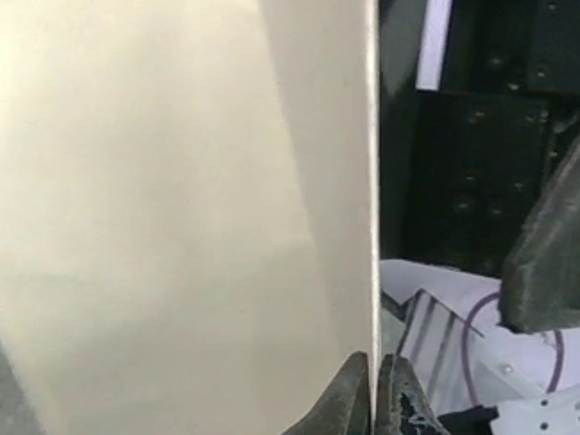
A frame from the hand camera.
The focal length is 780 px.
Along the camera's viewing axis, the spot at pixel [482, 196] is 20.8 cm out.
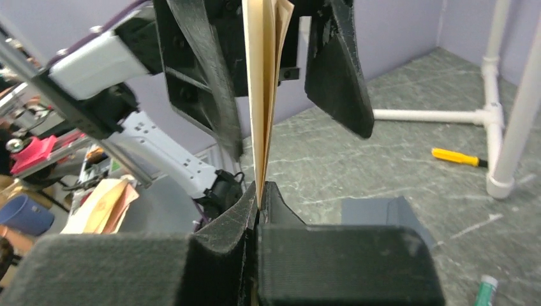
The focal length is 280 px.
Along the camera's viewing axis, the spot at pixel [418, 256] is 3.2 cm out.
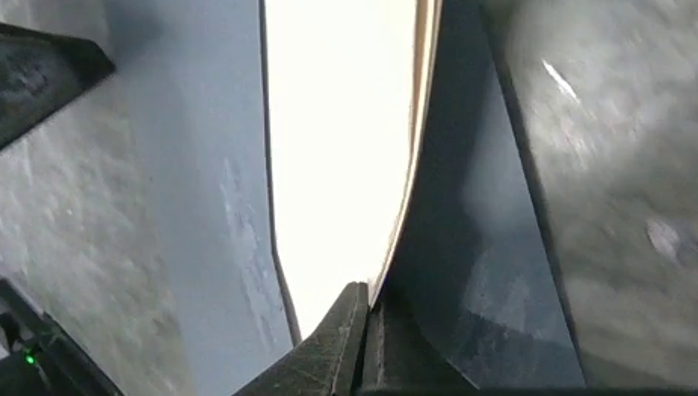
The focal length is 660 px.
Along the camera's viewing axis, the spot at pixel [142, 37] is 20.0 cm out.
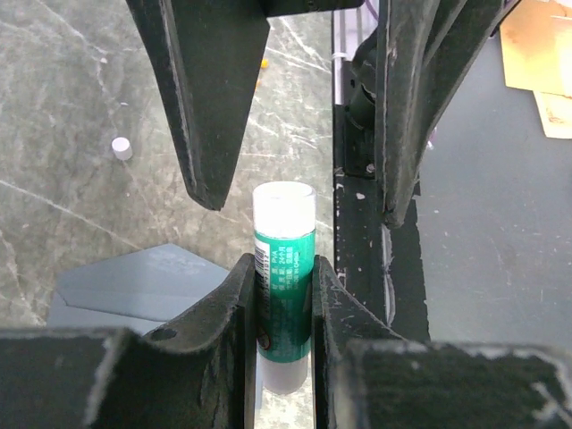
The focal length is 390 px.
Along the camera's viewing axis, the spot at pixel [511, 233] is 54.0 cm out.
